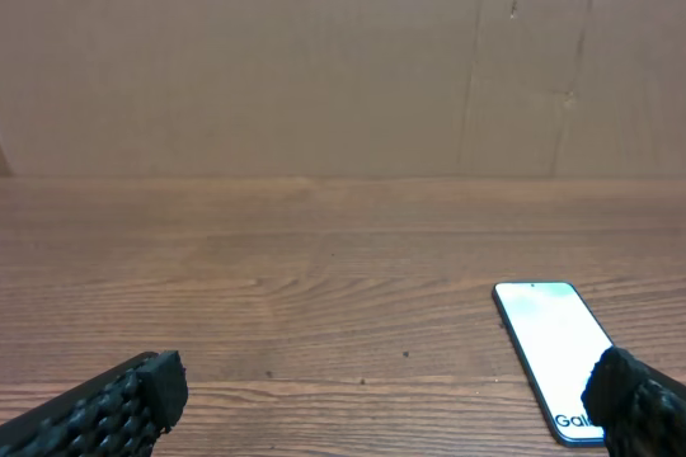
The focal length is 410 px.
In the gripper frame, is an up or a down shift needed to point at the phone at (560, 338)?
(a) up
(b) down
b

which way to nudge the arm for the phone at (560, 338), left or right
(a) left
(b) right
b

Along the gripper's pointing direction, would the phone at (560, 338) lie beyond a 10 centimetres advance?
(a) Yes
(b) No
a

